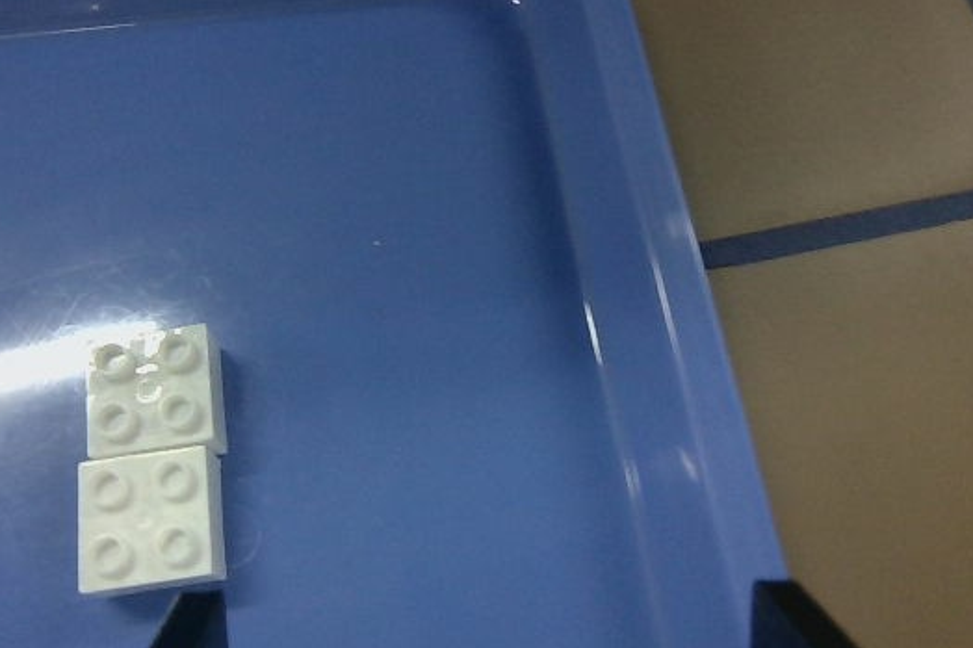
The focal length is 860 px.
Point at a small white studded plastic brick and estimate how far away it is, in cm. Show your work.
Position in the image: (149, 507)
Endpoints: (79, 524), (219, 516)
Size in pixels = √((219 − 79)² + (524 − 516)²) = 140 px
Physical size ≈ 3.4 cm
Distance from the camera = focal length × physical size / size in pixels = 860 × 3.4 / 140 = 20.9 cm
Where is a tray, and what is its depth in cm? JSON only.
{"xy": [338, 125], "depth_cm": 27.8}
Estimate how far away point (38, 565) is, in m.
0.228
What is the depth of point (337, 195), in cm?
26.9
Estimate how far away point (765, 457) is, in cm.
24.3
